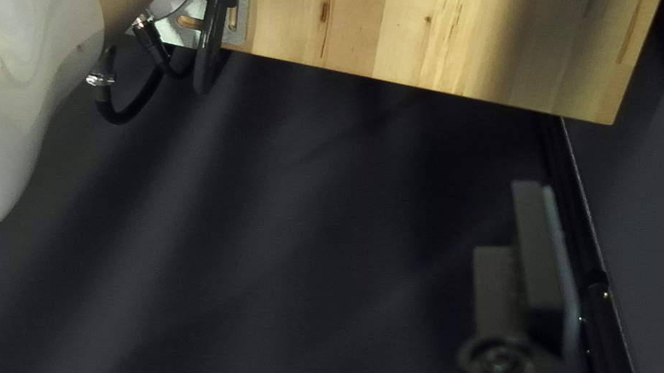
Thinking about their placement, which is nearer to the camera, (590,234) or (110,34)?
(110,34)

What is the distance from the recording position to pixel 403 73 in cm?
57.9

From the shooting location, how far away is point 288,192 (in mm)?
794

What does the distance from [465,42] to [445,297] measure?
0.845 ft

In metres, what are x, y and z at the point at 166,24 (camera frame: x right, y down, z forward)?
(-0.113, -0.113, 0.571)

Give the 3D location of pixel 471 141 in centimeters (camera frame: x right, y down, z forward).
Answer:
(16.1, -5.2, 87.8)

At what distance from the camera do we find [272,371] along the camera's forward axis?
64.1cm

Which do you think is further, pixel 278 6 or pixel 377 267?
pixel 377 267

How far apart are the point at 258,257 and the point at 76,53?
364 mm

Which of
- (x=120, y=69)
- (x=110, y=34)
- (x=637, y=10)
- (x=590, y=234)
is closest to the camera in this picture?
(x=110, y=34)

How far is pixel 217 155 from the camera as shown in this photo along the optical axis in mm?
826

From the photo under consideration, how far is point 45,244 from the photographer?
0.72 m

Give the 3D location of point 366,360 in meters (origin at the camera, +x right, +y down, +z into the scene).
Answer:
(0.030, 0.149, 0.654)

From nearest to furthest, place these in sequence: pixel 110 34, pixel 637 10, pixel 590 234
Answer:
pixel 110 34, pixel 637 10, pixel 590 234

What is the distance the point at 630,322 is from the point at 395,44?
1.163 feet

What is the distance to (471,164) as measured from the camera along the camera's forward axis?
0.85 m

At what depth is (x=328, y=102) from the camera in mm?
907

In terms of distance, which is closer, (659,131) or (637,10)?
(637,10)

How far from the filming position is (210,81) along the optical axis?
1.925 feet

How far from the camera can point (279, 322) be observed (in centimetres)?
67.8

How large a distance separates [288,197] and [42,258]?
226 mm

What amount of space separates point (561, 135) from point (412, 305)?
31.8 cm

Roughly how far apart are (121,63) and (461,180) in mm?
372
